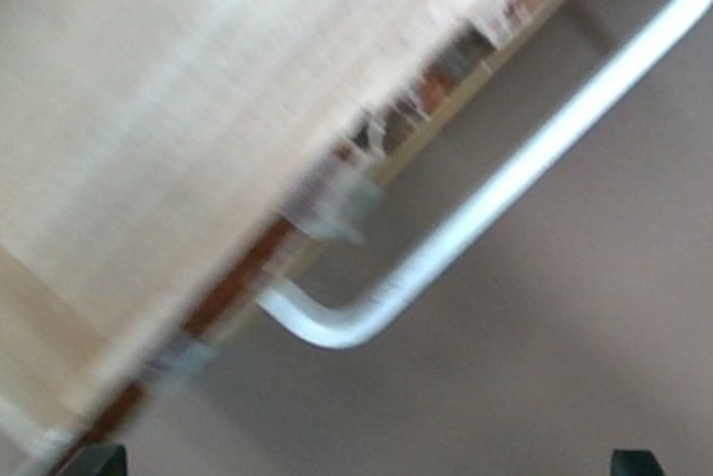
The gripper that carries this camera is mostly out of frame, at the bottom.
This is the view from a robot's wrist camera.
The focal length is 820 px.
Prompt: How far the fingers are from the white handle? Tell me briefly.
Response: Looks like 8.8 cm.

